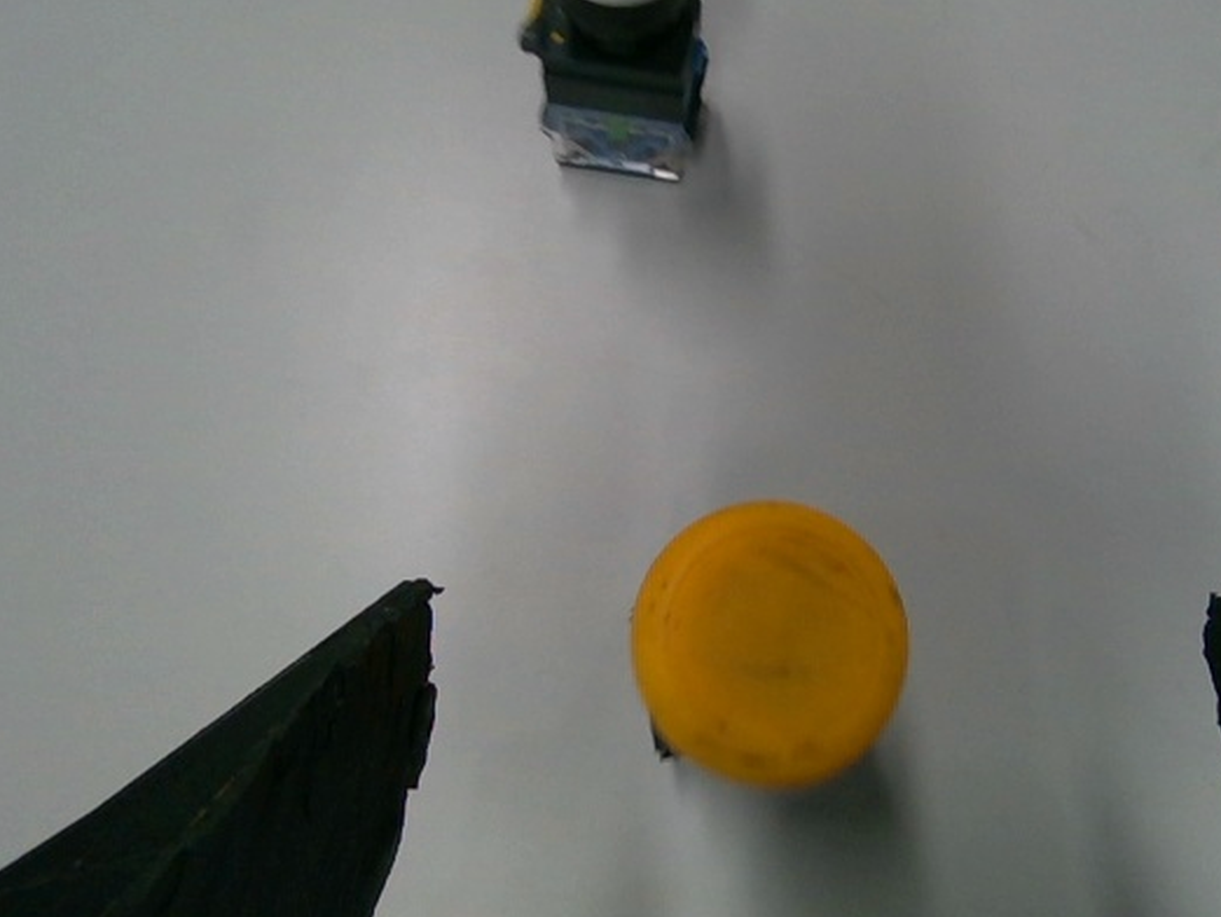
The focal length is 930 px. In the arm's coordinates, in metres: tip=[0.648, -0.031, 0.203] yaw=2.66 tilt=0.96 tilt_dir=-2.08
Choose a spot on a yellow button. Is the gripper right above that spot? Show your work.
Yellow button: pixel (770, 642)
Going straight down, the gripper lands at: (782, 648)
Offset right in the picture ≈ -0.001 m
Offset up in the picture ≈ 0.000 m
Picture right, in the arm's axes = (cos(yaw), sin(yaw)) = (cos(2.66), sin(2.66)) = (-0.886, 0.463)
Picture up, in the arm's axes = (-sin(yaw), cos(yaw)) = (-0.463, -0.886)
Move = offset right * picture right + offset up * picture up = -0.001 * (-0.886, 0.463) + 0.000 * (-0.463, -0.886) = (0.001, 0.000) m
New position = tip + move = (0.648, -0.031) + (0.001, 0.000) = (0.649, -0.031) m
Distance to move = sqrt(0.001^2 + 0.000^2) = 0.001 m
Lined up (within 0.02 m)? 0.001 < 0.02, so yes
